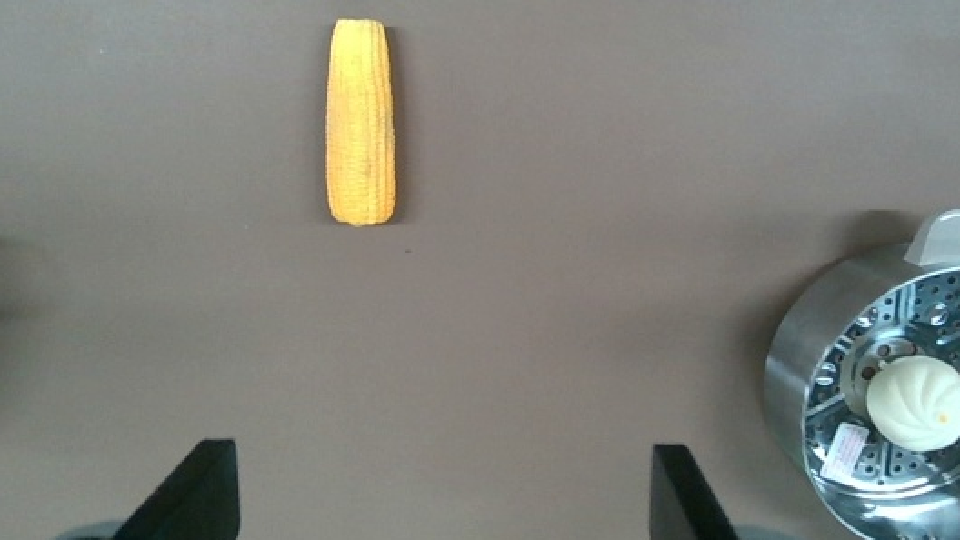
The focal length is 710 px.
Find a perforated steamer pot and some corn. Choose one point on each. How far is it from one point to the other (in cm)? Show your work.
Perforated steamer pot: pixel (942, 297), depth ≈ 59.4 cm
Corn: pixel (360, 133), depth ≈ 51.0 cm
Gap across the image ≈ 49.6 cm
Depth gap = 59.4 - 51.0 = 8.4 cm
Total distance = sqrt(gap across the image^2 + depth gap^2) = sqrt(49.6^2 + 8.4^2) = 50.3 cm
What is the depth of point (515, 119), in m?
0.562
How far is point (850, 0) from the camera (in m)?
0.551
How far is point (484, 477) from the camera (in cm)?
61.8
